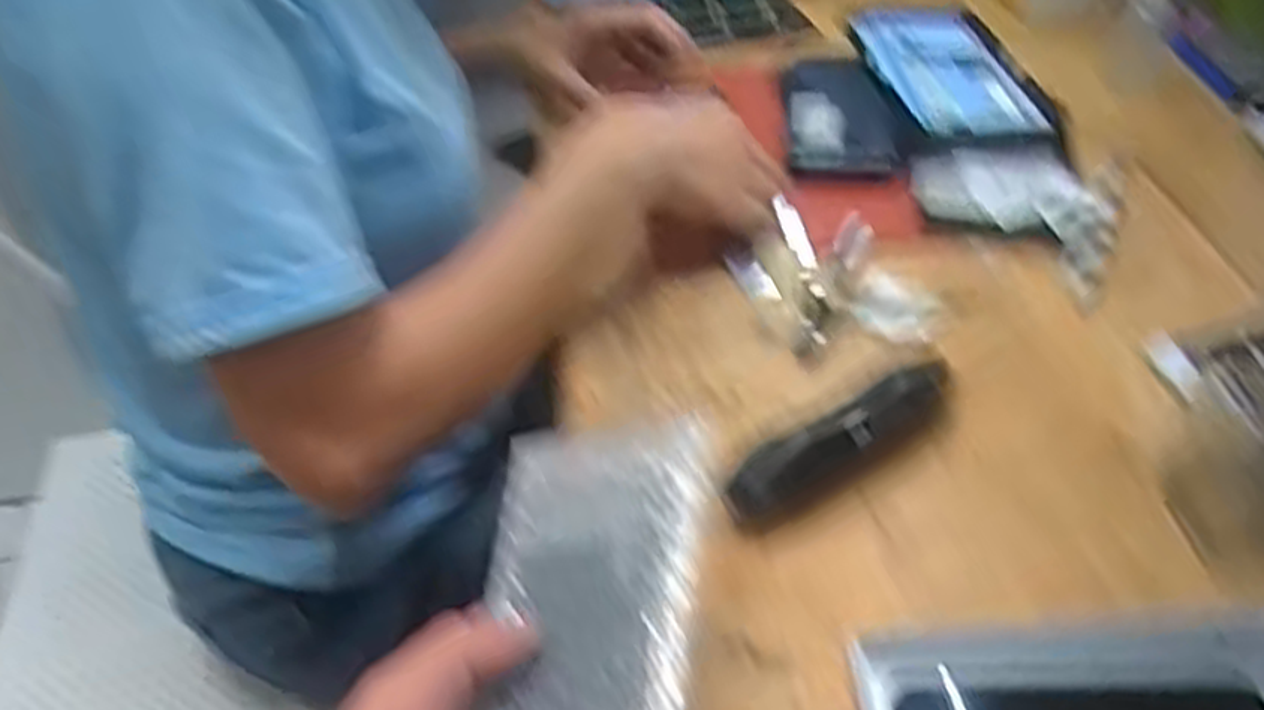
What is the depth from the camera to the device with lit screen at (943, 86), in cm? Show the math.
Edge pixels: (849, 19), (1063, 142)
Actual span across the line of sight ≈ 17.4 cm
Apparent span = sqrt((1063 - 849)^2 + (142 - 19)^2) = 247 px
Focal length ≈ 1140 px
Depth = focal length * actual span / apparent span = 1140 * 17.4 / 247 = 80.3 cm
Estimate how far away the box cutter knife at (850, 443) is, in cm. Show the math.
Edge pixels: (727, 502), (947, 379)
Actual span across the line of sight ≈ 12.1 cm
Apparent span = sqrt((947 - 727)^2 + (502 - 379)^2) = 252 px
Depth = focal length * actual span / apparent span = 1140 * 12.1 / 252 = 54.7 cm
